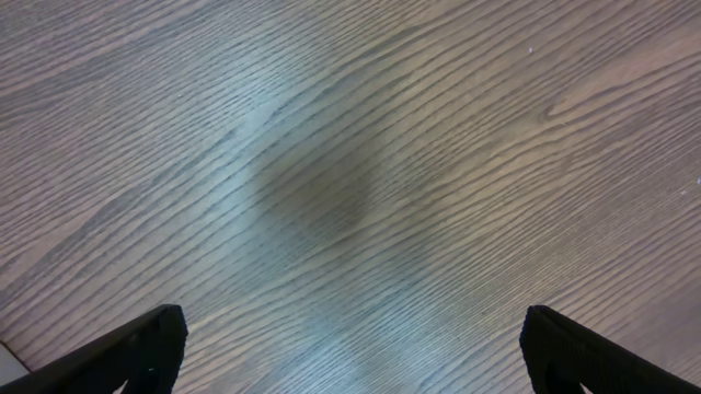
Question: What is the depth value of the point at (x=648, y=103)? Roughly is fine. Reply in plain English.
Answer: Around 33 cm.

Question: Work out how far the point at (x=255, y=167) is from the camera's viewpoint. Roughly is fine. Reply in plain English.
Answer: It's 28 cm away.

Question: Along the viewing direction, how far away is the point at (x=177, y=349)? Roughly is fine. Reply in plain English.
Answer: I'd estimate 9 cm.

Question: Depth reading at the point at (x=181, y=303)? Roughly is fine. Reply in plain English.
Answer: The depth is 29 cm.

Question: Please tell me whether the point at (x=688, y=270) or the point at (x=367, y=55) is farther from the camera. Reply in plain English.
Answer: My answer is the point at (x=688, y=270).

Question: Judge whether the point at (x=411, y=328) lies more than 50 cm away from the camera. True or false?
Answer: False.

Question: how far is the point at (x=255, y=167) from the point at (x=648, y=103) in real life
Roughly is fine. Reply in plain English.
Answer: Somewhere around 36 cm.

Question: How far off is the point at (x=367, y=55) from the point at (x=177, y=349)? Roughly is fine. Reply in plain English.
Answer: That's roughly 25 cm.

